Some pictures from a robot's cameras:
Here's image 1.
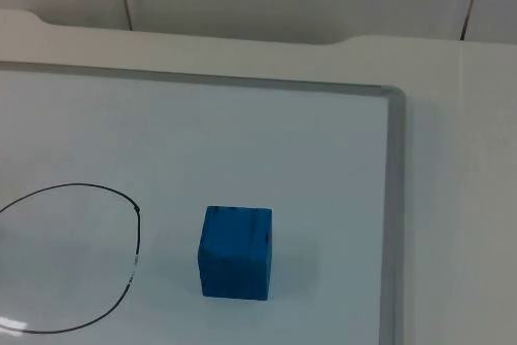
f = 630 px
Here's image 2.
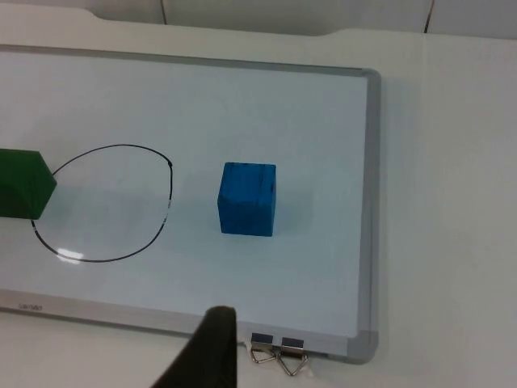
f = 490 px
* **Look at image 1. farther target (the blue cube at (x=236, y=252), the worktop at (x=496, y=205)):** the worktop
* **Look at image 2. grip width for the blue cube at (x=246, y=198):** 51 mm
